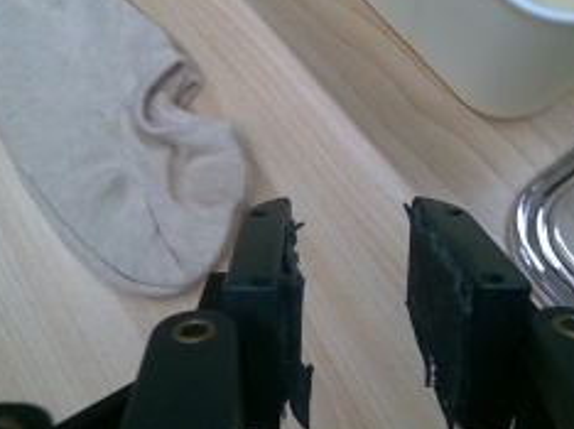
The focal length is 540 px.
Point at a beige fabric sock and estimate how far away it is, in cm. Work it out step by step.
Position in the image: (131, 165)
Edges: (12, 155), (172, 47)
Size in pixels = √((172 − 12)² + (155 − 47)²) = 193 px
Real size ≈ 8.6 cm
Distance = focal length × real size / size in pixels = 540 × 8.6 / 193 = 24.1 cm
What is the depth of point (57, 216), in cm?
22.3
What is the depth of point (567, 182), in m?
0.21
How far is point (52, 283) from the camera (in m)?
0.21
